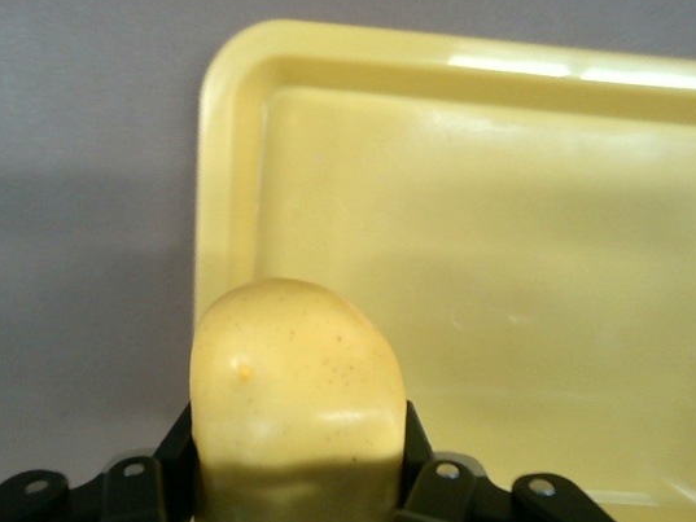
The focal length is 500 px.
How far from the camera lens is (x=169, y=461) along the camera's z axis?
0.397 ft

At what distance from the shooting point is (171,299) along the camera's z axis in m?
0.275

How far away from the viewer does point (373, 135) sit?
0.849 ft

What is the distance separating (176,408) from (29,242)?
12.3 centimetres

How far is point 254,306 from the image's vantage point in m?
0.127

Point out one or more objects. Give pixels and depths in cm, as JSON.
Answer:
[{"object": "pale-yellow potato", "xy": [296, 394], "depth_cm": 11.5}, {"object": "tray", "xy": [227, 108], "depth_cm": 23.1}]

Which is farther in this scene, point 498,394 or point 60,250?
point 498,394

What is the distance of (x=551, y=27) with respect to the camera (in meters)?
0.250

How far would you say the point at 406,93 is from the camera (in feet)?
0.827

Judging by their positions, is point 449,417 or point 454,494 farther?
point 449,417

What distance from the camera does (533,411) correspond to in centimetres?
29.8

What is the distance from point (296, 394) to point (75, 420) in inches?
9.37

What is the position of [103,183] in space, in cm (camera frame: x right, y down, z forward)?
(-12.9, -4.1, 25.9)

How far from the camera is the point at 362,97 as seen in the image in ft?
0.836

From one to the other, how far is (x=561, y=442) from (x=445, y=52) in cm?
23.2

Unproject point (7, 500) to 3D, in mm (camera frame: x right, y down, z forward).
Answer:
(-69, 49, 100)

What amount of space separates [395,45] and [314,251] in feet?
0.358
